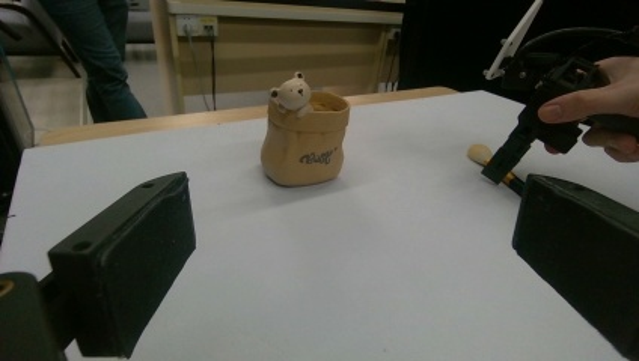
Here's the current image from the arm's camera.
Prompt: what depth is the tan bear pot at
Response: 29.9 centimetres

